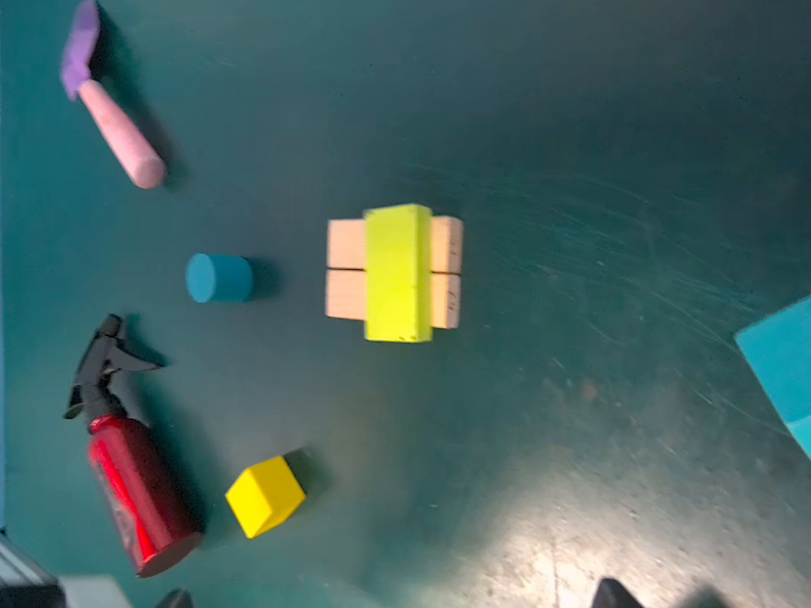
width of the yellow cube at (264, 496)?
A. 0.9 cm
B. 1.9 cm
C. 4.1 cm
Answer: C
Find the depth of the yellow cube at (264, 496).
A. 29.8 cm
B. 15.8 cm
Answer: A
